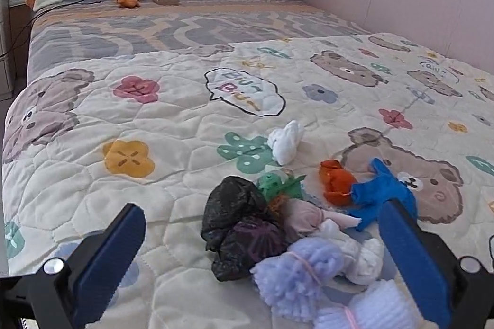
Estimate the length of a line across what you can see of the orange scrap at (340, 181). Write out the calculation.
True size ≈ 4.3 cm
Edges: (322, 187), (355, 178)
Size in pixels = √((355 - 322)² + (187 - 178)²) = 34 px
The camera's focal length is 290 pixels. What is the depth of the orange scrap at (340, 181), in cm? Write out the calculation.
Depth = focal length · true size / size in pixels = 290 · 4.3 / 34 = 36.7 cm
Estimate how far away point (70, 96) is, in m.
0.40
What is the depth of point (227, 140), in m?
0.41
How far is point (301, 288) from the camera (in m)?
0.19
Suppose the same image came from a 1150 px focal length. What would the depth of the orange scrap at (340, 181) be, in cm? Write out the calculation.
Depth = focal length · true size / size in pixels = 1150 · 4.3 / 34 = 145.4 cm
